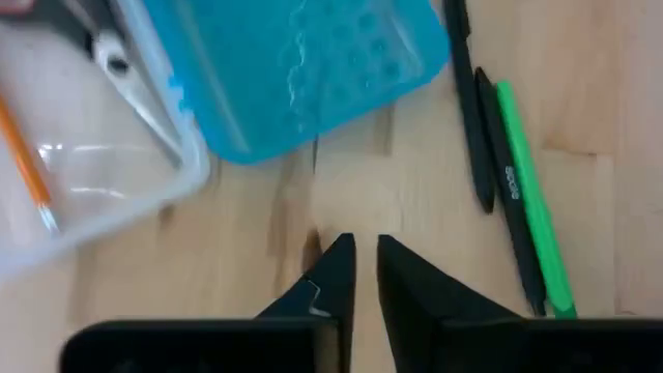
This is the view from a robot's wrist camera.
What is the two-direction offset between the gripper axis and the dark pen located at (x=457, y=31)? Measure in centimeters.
right by 6.3, up by 7.6
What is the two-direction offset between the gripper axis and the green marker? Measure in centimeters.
right by 11.0, down by 5.8
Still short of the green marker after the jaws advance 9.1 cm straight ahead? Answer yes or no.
no
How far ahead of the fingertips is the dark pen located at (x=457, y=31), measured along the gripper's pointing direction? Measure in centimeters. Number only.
12.5
